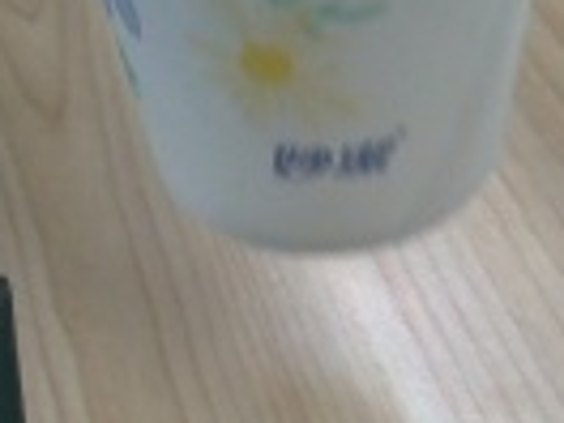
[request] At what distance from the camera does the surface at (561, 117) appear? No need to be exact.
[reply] About 228 mm
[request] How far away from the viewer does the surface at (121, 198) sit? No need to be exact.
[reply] About 216 mm
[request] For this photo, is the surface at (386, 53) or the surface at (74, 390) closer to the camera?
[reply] The surface at (386, 53)
